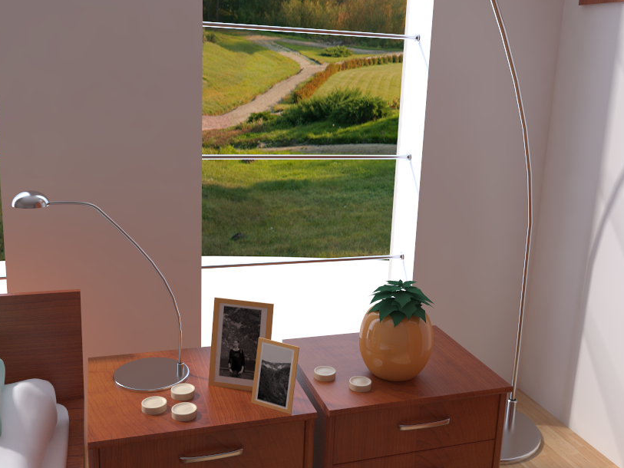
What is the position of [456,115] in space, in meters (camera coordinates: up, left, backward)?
(0.37, -0.45, -2.11)

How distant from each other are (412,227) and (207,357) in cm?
87

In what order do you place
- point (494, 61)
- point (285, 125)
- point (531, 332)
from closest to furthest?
point (494, 61)
point (531, 332)
point (285, 125)

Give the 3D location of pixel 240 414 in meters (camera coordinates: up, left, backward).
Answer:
(-0.36, 0.14, -1.38)

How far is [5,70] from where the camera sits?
67.4 inches

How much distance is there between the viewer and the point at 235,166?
3.95m

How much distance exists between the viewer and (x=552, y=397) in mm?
2278

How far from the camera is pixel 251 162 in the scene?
395 cm

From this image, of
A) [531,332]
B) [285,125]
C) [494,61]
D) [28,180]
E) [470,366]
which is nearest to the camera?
[470,366]

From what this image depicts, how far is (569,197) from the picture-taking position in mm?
2149

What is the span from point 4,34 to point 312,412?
3.86 ft

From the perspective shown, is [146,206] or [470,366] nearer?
[470,366]

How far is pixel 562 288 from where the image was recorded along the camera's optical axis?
2.20m

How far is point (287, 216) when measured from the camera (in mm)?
4047

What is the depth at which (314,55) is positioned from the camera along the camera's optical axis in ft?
12.5

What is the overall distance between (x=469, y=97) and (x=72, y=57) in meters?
1.16

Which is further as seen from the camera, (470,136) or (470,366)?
(470,136)

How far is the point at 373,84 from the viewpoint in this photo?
3.86 m

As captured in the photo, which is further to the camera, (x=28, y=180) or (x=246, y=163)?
(x=246, y=163)

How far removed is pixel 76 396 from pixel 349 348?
68 cm

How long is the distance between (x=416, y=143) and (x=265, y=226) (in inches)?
79.4

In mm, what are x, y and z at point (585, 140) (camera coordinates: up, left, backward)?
(290, -843, -2064)

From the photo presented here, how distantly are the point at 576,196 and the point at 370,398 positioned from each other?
1.07 metres
